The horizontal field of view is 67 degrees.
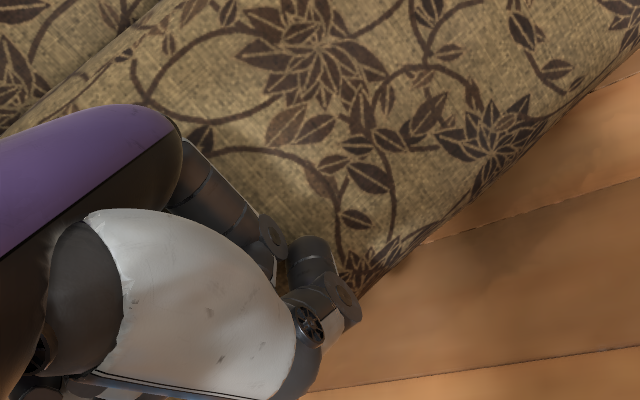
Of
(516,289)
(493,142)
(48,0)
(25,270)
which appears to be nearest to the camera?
(25,270)

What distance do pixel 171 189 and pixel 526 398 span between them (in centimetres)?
25.1

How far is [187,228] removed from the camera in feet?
0.458

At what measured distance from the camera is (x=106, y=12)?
0.286 metres

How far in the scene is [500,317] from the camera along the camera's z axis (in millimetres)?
354

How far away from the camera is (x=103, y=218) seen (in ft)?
0.418

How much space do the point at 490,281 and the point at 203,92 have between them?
10.28 inches

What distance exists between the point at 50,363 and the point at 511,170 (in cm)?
43.4

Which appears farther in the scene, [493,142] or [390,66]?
[493,142]

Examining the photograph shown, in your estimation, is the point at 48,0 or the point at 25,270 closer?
the point at 25,270

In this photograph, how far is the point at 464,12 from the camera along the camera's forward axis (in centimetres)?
28.9

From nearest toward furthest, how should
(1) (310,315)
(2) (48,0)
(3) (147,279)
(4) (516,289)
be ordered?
1. (3) (147,279)
2. (1) (310,315)
3. (2) (48,0)
4. (4) (516,289)

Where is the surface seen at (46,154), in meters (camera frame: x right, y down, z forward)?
(-0.073, -0.012, 0.129)

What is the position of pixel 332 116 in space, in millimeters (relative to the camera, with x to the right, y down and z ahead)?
(7, -49, 286)

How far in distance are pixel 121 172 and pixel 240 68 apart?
13.7 cm

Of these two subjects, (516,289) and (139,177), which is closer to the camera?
(139,177)

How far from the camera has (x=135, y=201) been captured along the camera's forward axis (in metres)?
0.155

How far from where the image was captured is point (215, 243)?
14.4 centimetres

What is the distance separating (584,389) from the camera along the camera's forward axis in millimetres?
283

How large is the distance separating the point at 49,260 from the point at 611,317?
316mm

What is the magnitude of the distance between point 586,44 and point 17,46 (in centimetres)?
34.9

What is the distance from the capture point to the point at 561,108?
336 mm

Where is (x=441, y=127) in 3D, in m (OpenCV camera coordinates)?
(0.077, -0.046, 0.307)
